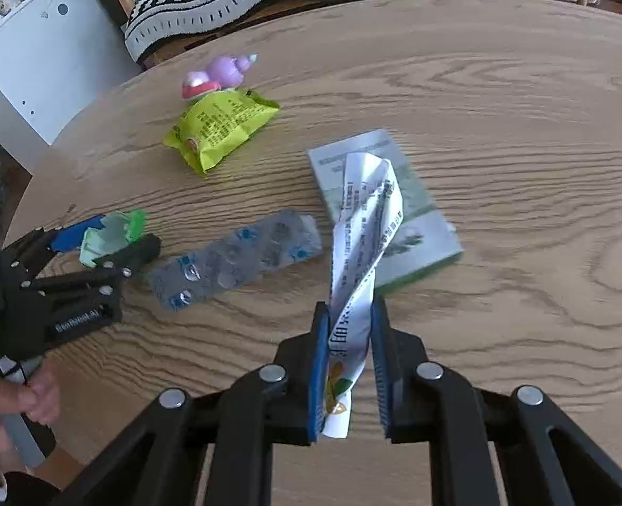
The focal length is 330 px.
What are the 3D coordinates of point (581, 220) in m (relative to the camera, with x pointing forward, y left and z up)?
(0.142, -0.159, 0.017)

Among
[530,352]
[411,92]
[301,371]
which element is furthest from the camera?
[411,92]

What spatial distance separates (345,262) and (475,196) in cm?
10.7

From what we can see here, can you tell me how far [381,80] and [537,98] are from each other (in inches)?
5.20

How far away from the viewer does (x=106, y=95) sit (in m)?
0.461

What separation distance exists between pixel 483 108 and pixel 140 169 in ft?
1.046

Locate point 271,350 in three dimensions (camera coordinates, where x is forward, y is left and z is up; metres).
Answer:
(0.171, 0.022, -0.053)

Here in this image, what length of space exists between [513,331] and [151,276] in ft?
0.686

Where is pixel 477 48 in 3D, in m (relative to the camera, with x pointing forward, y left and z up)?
(0.228, -0.151, 0.191)

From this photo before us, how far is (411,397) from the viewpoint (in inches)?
2.78

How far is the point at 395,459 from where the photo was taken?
0.128 meters

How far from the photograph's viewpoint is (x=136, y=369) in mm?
193

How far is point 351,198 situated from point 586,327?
0.141m

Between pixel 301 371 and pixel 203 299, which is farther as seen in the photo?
pixel 203 299

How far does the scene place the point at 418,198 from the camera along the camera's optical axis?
0.168m

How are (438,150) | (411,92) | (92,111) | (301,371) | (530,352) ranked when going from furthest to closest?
(92,111)
(411,92)
(438,150)
(530,352)
(301,371)

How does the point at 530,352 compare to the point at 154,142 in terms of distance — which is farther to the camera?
the point at 154,142

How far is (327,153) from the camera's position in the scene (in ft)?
0.649

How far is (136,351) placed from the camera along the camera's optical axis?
0.199 meters

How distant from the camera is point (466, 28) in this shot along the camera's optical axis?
246 mm

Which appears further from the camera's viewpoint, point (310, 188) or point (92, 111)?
point (92, 111)

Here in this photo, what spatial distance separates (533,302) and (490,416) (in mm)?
103

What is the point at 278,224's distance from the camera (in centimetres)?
17.2
